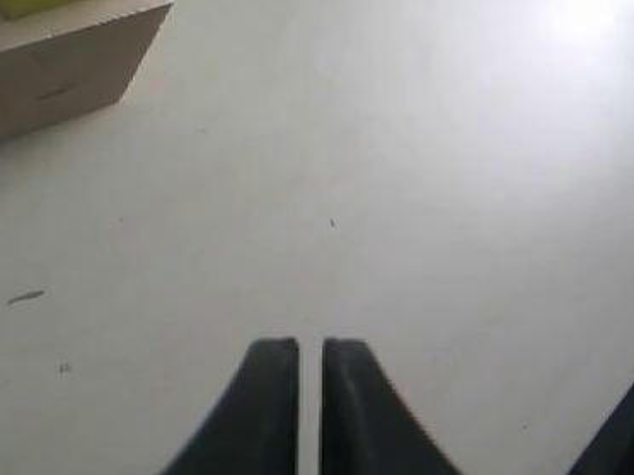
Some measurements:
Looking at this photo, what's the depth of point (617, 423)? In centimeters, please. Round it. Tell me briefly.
Roughly 51 cm from the viewpoint.

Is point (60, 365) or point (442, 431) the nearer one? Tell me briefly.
Point (60, 365), by the look of it.

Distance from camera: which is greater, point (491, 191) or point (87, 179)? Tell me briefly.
Point (491, 191).

